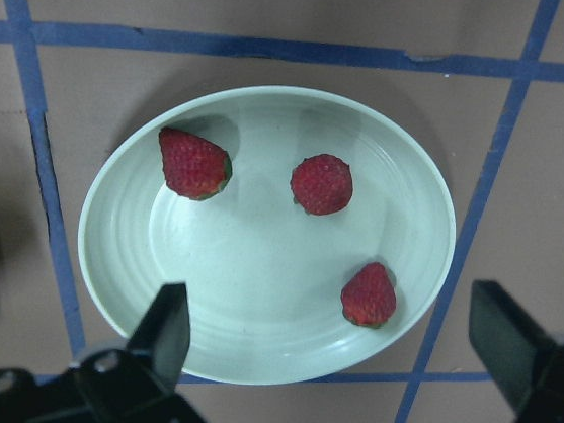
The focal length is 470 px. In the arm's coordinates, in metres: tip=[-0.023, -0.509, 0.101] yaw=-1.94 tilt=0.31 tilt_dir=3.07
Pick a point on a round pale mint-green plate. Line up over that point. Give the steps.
Round pale mint-green plate: pixel (264, 266)
Spot straight below the gripper: (304, 174)
Error right in the picture ≈ -0.023 m
Error up in the picture ≈ -0.067 m
Picture right, in the arm's axes = (cos(yaw), sin(yaw)) = (cos(-1.94), sin(-1.94)) = (-0.361, -0.933)
Picture up, in the arm's axes = (-sin(yaw), cos(yaw)) = (0.933, -0.361)
Move = error right * picture right + error up * picture up = -0.023 * (-0.361, -0.933) + (-0.067) * (0.933, -0.361) = (-0.054, 0.046) m
Target = tip + move = (-0.023, -0.509) + (-0.054, 0.046) = (-0.077, -0.463) m
Distance to move = sqrt((-0.054)^2 + 0.046^2) = 0.071 m
Lined up already (within 0.02 m)? 0.071 >= 0.02, so no
